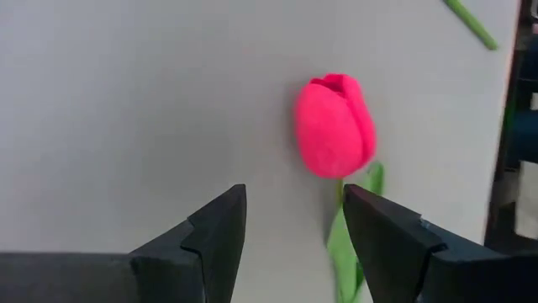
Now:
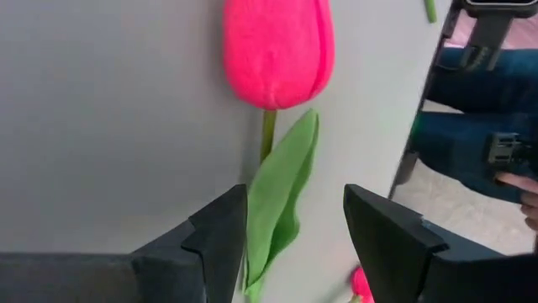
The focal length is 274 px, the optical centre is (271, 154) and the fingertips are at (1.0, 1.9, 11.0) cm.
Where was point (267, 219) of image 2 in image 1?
[348, 255]
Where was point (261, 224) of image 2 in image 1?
[345, 259]
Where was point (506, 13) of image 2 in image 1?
out of view
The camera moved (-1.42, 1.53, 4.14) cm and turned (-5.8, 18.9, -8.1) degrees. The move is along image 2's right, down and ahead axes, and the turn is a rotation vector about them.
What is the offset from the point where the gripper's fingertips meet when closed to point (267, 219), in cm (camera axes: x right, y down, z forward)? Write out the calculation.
In image 1: (348, 255)
Lens distortion: small
Corrected for the turn = (348, 255) rotated by (5.8, -18.9, 8.1) degrees = (243, 225)
Shift in x = 243 − 267 = -24 px
Pixels from centre = 243 − 271 = -28 px
Depth = (focal length × move right − pixels from centre × move ahead) ÷ shift = (274 × (-1.42) − (-28) × 4.14) ÷ (-24) = (-389.08 − (-115.92)) ÷ (-24) = -273.16 ÷ (-24) = 11.4 cm
Right of the camera = (x − centre x) × depth ÷ focal length = (267 − 271) × 11.4 ÷ 274 = -0.2 cm
Down from the camera = (y − centre y) × depth ÷ focal length = (219 − 154) × 11.4 ÷ 274 = 2.7 cm
From the fingertips = (right, down, depth) − fingertips = (-0.2, 2.7, 11.4) − (1.0, 1.9, 11.0) = (-1.2, 0.8, 0.4) cm
Is that point where the fingertips would close? yes
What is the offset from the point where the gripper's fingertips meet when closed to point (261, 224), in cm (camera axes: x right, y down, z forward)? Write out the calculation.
In image 1: (345, 259)
Lens distortion: small
Corrected for the turn = (345, 259) rotated by (5.8, -18.9, 8.1) degrees = (240, 229)
Shift in x = 240 − 261 = -21 px
Pixels from centre = 240 − 271 = -31 px
Depth = (focal length × move right − pixels from centre × move ahead) ÷ shift = (274 × (-1.42) − (-31) × 4.14) ÷ (-21) = (-389.08 − (-128.34)) ÷ (-21) = -260.74 ÷ (-21) = 12.4 cm
Right of the camera = (x − centre x) × depth ÷ focal length = (261 − 271) × 12.4 ÷ 274 = -0.5 cm
Down from the camera = (y − centre y) × depth ÷ focal length = (224 − 154) × 12.4 ÷ 274 = 3.2 cm
From the fingertips = (right, down, depth) − fingertips = (-0.5, 3.2, 12.4) − (1.0, 1.9, 11.0) = (-1.5, 1.3, 1.4) cm
Is that point where the fingertips would close? maybe
